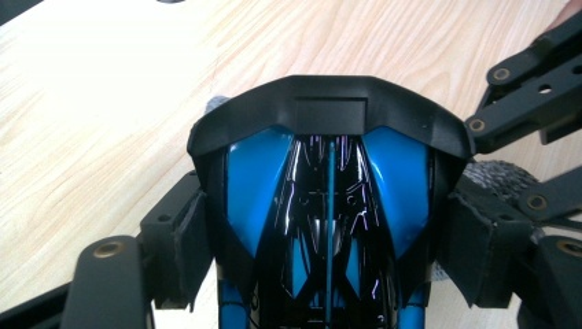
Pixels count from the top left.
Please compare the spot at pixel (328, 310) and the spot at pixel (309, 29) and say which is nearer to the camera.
spot at pixel (328, 310)
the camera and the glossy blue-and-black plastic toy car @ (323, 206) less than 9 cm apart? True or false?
true
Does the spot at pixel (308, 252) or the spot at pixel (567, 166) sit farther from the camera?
spot at pixel (567, 166)
